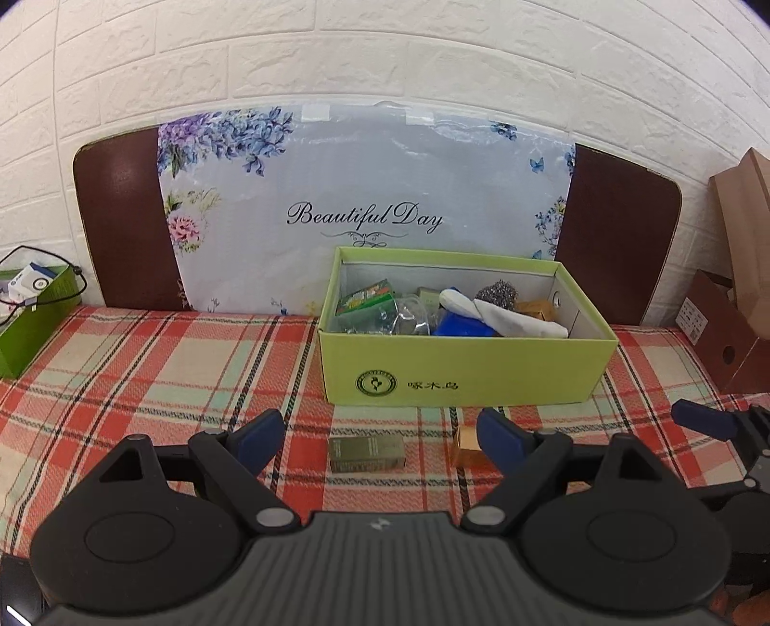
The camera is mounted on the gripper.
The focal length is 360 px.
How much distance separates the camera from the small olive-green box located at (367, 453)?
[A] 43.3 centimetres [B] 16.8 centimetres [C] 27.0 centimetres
C

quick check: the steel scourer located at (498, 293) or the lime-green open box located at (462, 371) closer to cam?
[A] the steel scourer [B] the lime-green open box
B

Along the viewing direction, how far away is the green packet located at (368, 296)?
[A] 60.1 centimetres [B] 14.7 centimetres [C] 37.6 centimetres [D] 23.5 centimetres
C

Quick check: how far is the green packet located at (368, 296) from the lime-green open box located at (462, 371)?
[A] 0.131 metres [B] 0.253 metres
A

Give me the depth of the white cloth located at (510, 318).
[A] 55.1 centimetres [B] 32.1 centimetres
B

